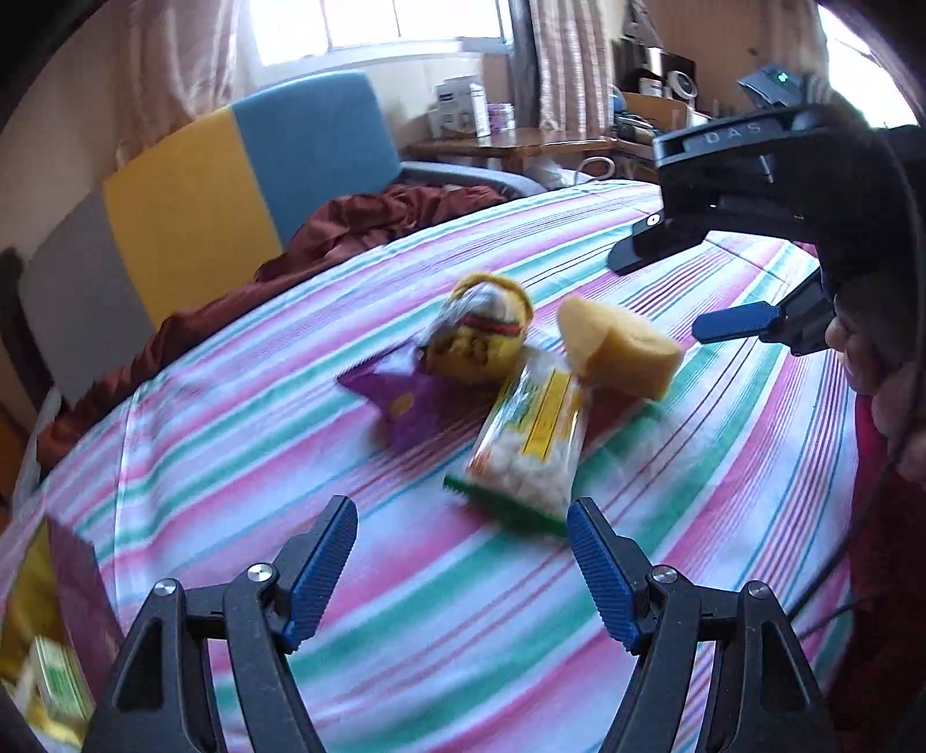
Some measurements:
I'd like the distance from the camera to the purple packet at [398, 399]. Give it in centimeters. 18.1
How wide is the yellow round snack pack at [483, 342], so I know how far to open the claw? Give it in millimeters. 51
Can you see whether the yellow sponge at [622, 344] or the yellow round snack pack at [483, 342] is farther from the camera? yellow round snack pack
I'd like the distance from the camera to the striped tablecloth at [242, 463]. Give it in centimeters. 19.5
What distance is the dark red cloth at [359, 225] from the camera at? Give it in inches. 20.1
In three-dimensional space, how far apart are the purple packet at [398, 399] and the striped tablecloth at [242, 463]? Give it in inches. 4.6
